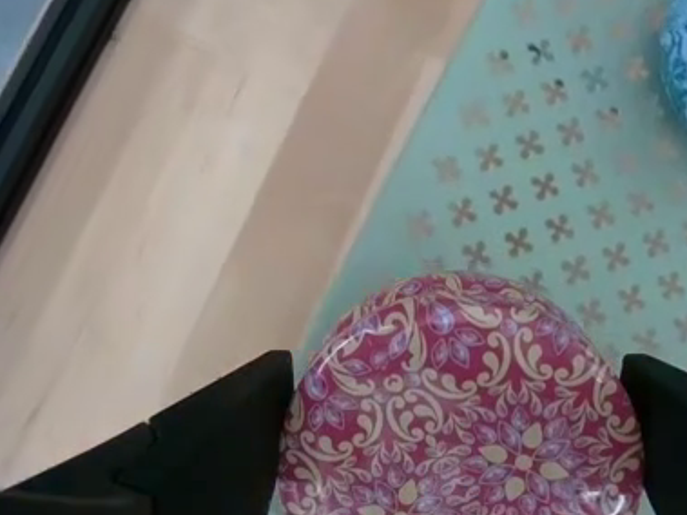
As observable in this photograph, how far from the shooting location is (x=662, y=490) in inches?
3.32

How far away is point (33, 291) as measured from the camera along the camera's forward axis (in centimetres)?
28.6

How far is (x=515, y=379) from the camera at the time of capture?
9.2 centimetres

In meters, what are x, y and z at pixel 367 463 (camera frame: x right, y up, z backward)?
(0.004, -0.034, -0.095)

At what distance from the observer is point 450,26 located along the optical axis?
30.2 centimetres

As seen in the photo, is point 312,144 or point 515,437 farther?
point 312,144

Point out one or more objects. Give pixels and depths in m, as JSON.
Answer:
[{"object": "round pink patterned candle", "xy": [461, 425], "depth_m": 0.094}]

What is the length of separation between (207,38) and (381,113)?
9.4 centimetres

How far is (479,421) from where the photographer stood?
0.307 feet

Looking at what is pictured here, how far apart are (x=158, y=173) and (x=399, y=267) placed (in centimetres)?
18.2

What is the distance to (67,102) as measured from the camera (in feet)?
0.97

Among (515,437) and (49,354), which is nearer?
(515,437)

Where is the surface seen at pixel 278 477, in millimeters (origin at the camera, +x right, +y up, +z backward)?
(-10, -36, -96)

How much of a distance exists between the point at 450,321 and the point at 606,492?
1.51 inches

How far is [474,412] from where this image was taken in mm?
93

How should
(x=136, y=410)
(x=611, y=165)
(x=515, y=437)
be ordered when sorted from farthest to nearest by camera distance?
(x=136, y=410)
(x=611, y=165)
(x=515, y=437)

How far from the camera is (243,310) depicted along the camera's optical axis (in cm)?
28.3

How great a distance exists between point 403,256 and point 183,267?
0.538 ft
